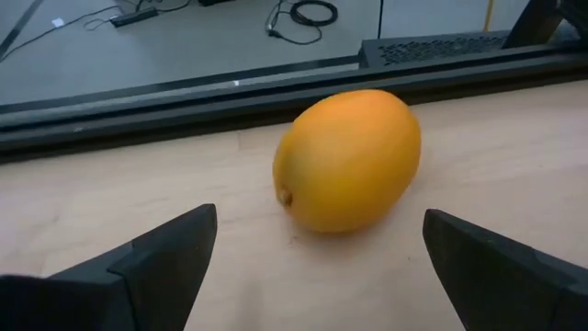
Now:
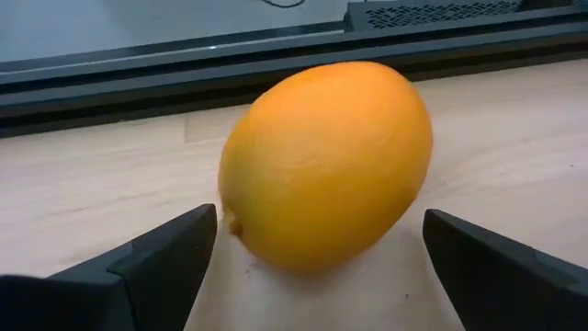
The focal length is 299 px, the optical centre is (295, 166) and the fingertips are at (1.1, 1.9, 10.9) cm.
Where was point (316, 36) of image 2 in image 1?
[334, 71]
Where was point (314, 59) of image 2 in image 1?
[334, 89]
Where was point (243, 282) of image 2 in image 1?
[285, 250]
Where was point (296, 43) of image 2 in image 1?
[319, 78]
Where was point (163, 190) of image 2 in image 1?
[227, 185]
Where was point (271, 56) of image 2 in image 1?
[299, 87]
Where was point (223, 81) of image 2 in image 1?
[266, 106]
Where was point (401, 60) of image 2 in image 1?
[404, 88]
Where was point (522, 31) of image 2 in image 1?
[501, 64]
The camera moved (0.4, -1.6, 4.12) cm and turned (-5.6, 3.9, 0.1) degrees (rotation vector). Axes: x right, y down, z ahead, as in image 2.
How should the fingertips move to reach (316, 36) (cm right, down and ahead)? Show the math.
Match in image 1: (334, 71)
Lens distortion: small
Without the rotation = (334, 71) rotated by (5.6, -3.9, -0.1) degrees = (314, 38)
Parallax in x = 314 - 316 = -2 px, too small to triangulate
Estimated depth ~ 14.4 cm
Right of the camera = (x - centre x) * depth / focal length = (316 - 295) * 14.4 / 299 = 1.0 cm
Down from the camera = (y - centre y) * depth / focal length = (36 - 166) * 14.4 / 299 = -6.3 cm
From the fingertips = (right, down, depth) - fingertips = (1.0, -6.3, 14.4) - (1.1, 1.9, 10.9) = (-0.1, -8.2, 3.5) cm
Would the fingertips close on that exact spot? no
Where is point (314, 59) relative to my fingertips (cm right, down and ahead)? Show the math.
Match in image 1: (334, 89)
Lens distortion: small
Without the rotation = (334, 89) rotated by (5.6, -3.9, -0.1) degrees = (314, 57)
Parallax in y = 57 - 59 = -2 px, too small to triangulate
Estimated depth ~ 13.9 cm
Right of the camera = (x - centre x) * depth / focal length = (314 - 295) * 13.9 / 299 = 0.9 cm
Down from the camera = (y - centre y) * depth / focal length = (59 - 166) * 13.9 / 299 = -5.0 cm
From the fingertips = (right, down, depth) - fingertips = (0.9, -5.0, 13.9) - (1.1, 1.9, 10.9) = (-0.2, -6.9, 3.0) cm
Would the fingertips close on that exact spot? no
